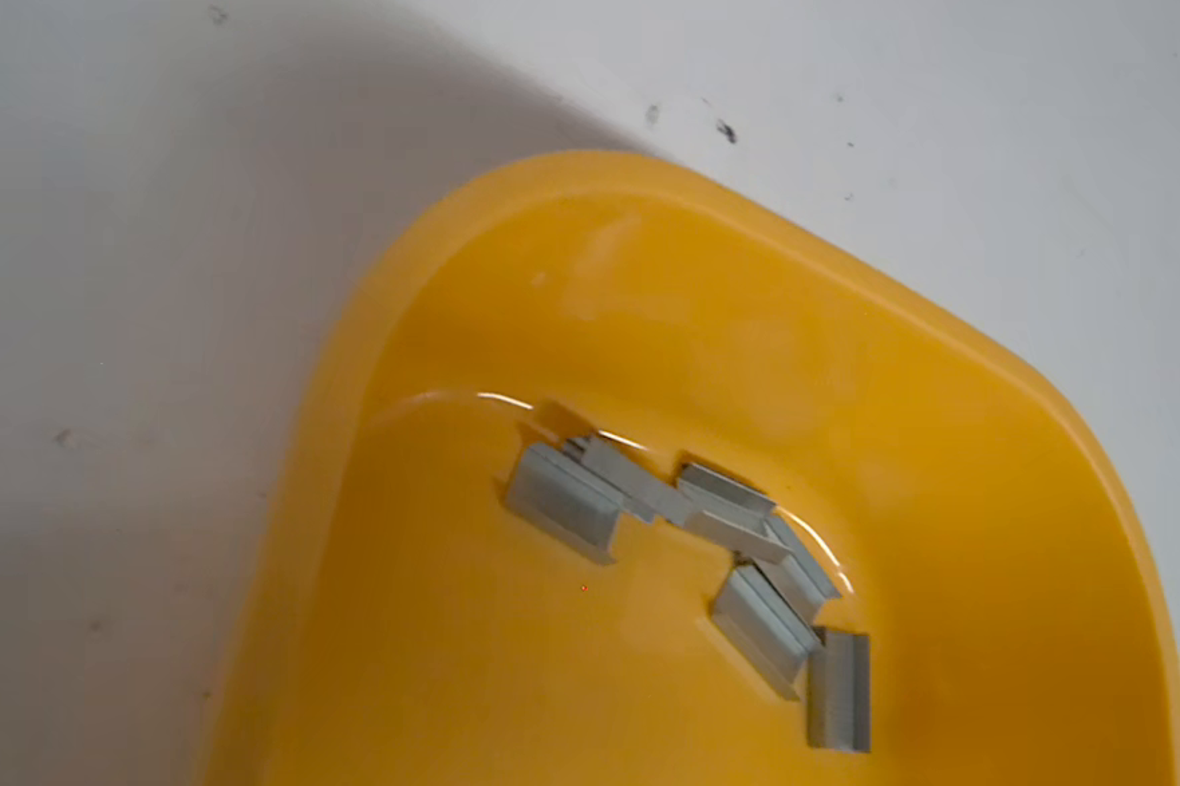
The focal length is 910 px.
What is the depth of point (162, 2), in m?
0.162
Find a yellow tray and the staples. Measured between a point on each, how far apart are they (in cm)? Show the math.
Yellow tray: pixel (697, 197), depth ≈ 13.1 cm
Staples: pixel (761, 627), depth ≈ 18.4 cm
Offset across the image ≈ 7.5 cm
Depth offset = 18.4 − 13.1 = 5.3 cm
Distance = √(offset across the image² + depth offset²) = √(7.5² + 5.3²) = 9.2 cm
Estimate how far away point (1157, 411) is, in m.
0.321
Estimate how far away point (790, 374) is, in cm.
16.4
